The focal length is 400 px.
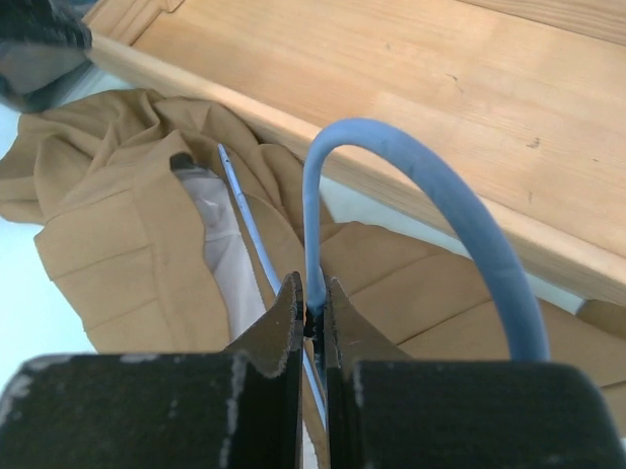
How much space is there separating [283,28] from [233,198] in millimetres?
215

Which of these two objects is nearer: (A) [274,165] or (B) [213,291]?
(B) [213,291]

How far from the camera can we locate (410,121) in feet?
1.132

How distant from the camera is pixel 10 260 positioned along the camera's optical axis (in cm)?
37.8

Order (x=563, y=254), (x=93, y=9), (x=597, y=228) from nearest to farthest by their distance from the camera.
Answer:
1. (x=563, y=254)
2. (x=597, y=228)
3. (x=93, y=9)

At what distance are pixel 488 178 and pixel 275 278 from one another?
185mm

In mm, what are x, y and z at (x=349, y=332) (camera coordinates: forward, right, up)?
(91, 8, -23)

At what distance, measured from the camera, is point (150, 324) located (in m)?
0.293

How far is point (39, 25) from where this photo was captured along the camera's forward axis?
215 mm

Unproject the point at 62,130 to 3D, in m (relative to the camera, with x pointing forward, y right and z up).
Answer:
(0.393, -0.248, 0.103)

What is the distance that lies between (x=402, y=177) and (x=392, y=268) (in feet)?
0.210

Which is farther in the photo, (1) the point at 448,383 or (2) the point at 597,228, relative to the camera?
(2) the point at 597,228

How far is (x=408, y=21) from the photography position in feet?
1.259

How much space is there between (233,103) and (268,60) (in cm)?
10.1

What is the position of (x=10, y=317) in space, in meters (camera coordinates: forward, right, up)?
(0.356, -0.272, -0.075)

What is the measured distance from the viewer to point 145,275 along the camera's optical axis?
11.83 inches

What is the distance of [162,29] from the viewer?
44.2cm

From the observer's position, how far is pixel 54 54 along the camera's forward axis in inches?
15.77

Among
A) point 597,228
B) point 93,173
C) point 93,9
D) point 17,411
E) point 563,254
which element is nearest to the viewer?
point 17,411

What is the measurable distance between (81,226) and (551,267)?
35.2 centimetres

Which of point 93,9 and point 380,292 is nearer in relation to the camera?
point 380,292

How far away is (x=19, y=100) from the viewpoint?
1.348 ft

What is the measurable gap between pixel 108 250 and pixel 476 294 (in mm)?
273
